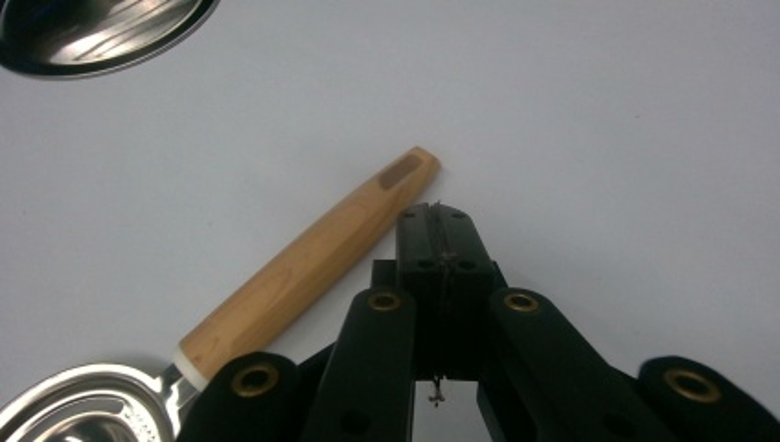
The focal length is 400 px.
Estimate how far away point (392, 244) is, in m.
0.164
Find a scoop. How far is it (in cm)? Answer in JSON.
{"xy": [102, 402], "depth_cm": 12.6}
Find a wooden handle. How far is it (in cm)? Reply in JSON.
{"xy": [286, 286], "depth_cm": 13.7}
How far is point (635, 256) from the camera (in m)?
0.157
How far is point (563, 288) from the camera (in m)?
0.153
